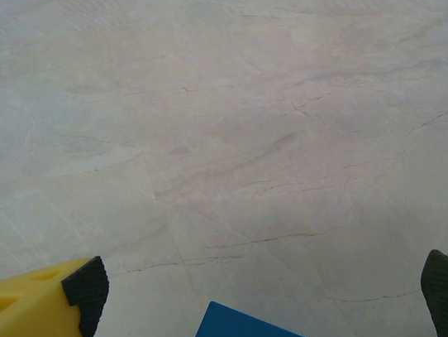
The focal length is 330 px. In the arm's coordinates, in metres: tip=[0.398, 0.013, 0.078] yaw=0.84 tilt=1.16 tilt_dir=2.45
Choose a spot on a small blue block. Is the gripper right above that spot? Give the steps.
Small blue block: pixel (226, 328)
Where the gripper would land: (278, 327)
Gap right in the image ≈ -0.017 m
Gap up in the image ≈ -0.006 m
Image right, in the arm's axes = (cos(yaw), sin(yaw)) = (cos(0.84), sin(0.84)) = (0.667, 0.745)
Image up, in the arm's axes = (-sin(yaw), cos(yaw)) = (-0.745, 0.667)
Move = gap right × image right + gap up × image up = -0.017 × (0.667, 0.745) + (-0.006) × (-0.745, 0.667) = (-0.007, -0.017) m
New position = tip + move = (0.398, 0.013) + (-0.007, -0.017) = (0.391, -0.004) m
Length of the move = √((-0.007)² + (-0.017)²) = 0.018 m
Lined up (within 0.02 m)? 0.018 < 0.02, so yes
